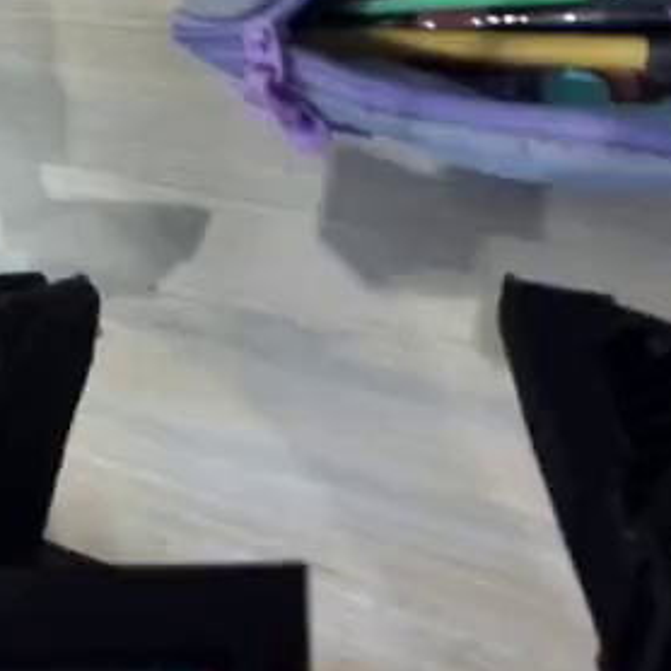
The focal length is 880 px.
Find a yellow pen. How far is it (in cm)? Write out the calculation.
Position in the image: (512, 49)
Edges: (365, 45), (647, 54)
Apparent size = sqrt((647 - 365)^2 + (54 - 45)^2) = 282 px
Physical size: about 8.5 cm
Distance from the camera = focal length * physical size / apparent size = 880 * 8.5 / 282 = 26.5 cm
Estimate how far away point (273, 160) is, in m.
0.351
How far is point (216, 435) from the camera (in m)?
0.395
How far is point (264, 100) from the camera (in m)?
0.244
